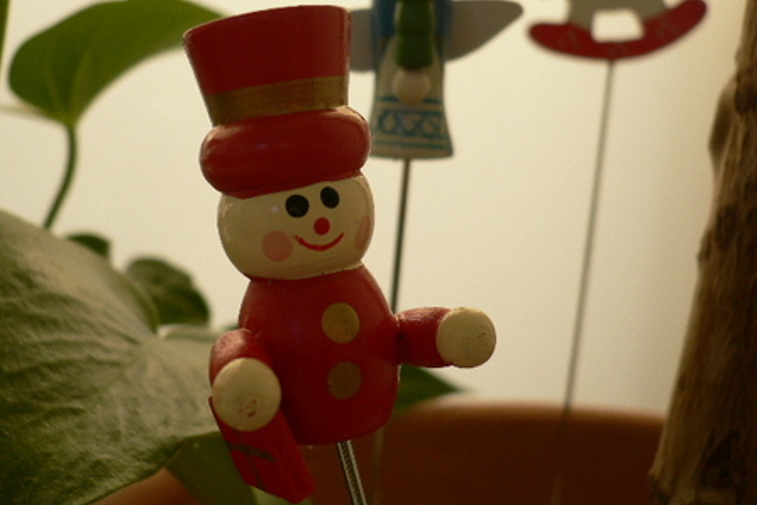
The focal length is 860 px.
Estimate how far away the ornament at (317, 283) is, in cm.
19.0
